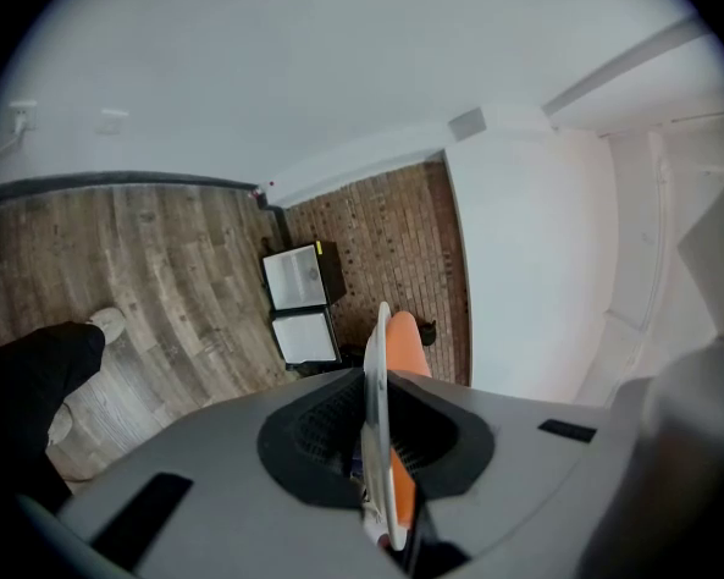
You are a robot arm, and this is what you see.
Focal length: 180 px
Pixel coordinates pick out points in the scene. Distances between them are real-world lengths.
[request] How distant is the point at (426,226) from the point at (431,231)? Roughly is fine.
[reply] My estimate is 2 in.
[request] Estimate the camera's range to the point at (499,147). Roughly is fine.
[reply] 34 in.
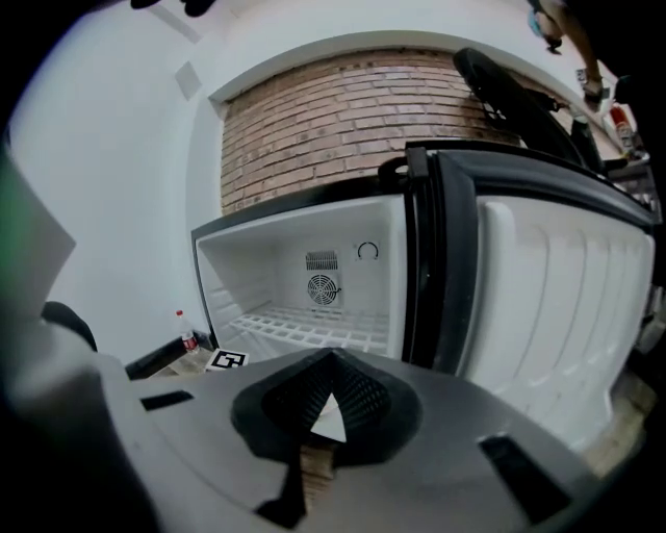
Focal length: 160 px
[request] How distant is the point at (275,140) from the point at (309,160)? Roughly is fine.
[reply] My estimate is 9 in.
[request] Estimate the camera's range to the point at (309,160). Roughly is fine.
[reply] 22 in.
